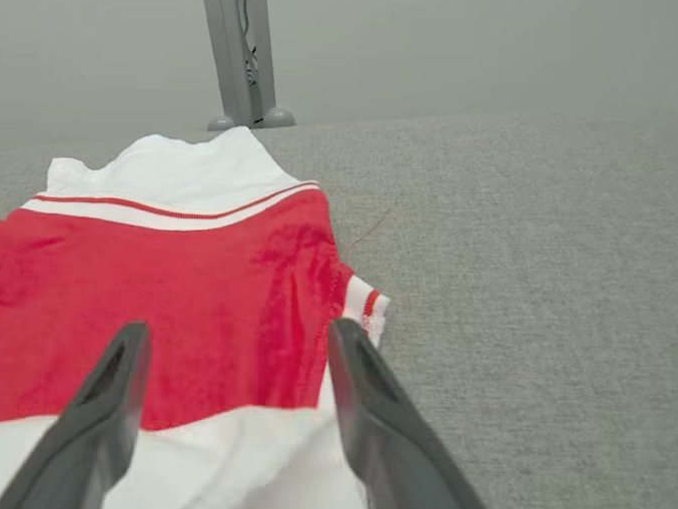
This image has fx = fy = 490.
Q: What's the camera depth reading for the spot at pixel (430, 105)?
A: 0.338 m B: 1.204 m C: 0.179 m D: 0.638 m
A: D
Q: How far away from the viewer does the spot at pixel (451, 235) sit?
A: 0.343 m B: 0.175 m C: 0.245 m
A: C
Q: Order the spot at pixel (158, 446) and the spot at pixel (489, 240) by distance to the camera: which is closest?
A: the spot at pixel (158, 446) B: the spot at pixel (489, 240)
A: A
Q: Now find how far the spot at pixel (489, 240) is from the spot at pixel (459, 282).
A: 0.019 m B: 0.032 m
A: B
Q: How far does the spot at pixel (82, 29) lie from the point of view of this shot?
A: 0.903 m B: 1.495 m C: 0.545 m
A: C
Q: Of the spot at pixel (7, 139) and the spot at pixel (459, 282), which one is farther from the camera?
A: the spot at pixel (7, 139) B: the spot at pixel (459, 282)
A: A
Q: dist the spot at pixel (158, 446) to the spot at pixel (430, 105)?
A: 2.604 m B: 1.220 m C: 5.558 m D: 0.571 m
A: D
